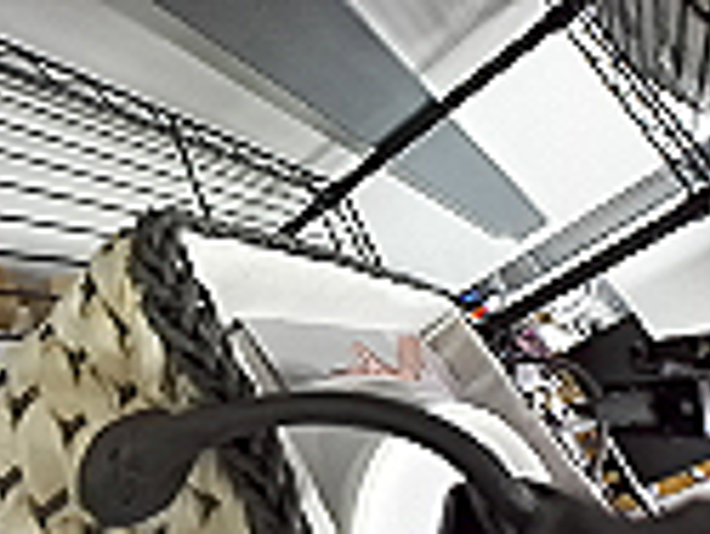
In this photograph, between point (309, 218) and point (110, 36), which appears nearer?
point (110, 36)

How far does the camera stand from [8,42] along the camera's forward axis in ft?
1.57

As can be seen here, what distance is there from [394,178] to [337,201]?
0.20 m

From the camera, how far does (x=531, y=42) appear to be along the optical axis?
0.70m

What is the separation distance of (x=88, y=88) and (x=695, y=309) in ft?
14.49

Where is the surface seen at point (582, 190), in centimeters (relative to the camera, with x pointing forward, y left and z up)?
(143.6, -66.1, 22.3)

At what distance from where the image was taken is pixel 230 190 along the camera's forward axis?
0.82 m

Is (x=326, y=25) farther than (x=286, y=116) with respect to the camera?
No

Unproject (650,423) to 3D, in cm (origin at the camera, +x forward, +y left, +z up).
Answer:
(41.6, -25.5, -13.5)

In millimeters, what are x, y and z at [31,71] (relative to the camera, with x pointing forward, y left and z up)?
(527, 315, 191)

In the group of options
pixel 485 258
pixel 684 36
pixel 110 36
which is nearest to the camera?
pixel 684 36

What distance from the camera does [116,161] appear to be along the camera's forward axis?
68.4 centimetres

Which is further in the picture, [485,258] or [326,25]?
[485,258]

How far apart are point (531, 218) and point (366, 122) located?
78.2 cm

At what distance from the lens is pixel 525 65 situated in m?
0.82

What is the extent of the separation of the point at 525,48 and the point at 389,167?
31.5 centimetres

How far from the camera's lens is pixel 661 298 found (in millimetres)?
3900

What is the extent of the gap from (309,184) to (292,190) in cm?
7.3

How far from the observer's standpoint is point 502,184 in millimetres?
1121

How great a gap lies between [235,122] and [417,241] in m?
0.70

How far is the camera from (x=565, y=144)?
1125 mm

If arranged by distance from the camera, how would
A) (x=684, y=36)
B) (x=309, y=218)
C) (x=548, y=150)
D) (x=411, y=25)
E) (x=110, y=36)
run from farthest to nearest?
1. (x=548, y=150)
2. (x=309, y=218)
3. (x=411, y=25)
4. (x=110, y=36)
5. (x=684, y=36)

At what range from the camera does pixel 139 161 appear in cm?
69.6
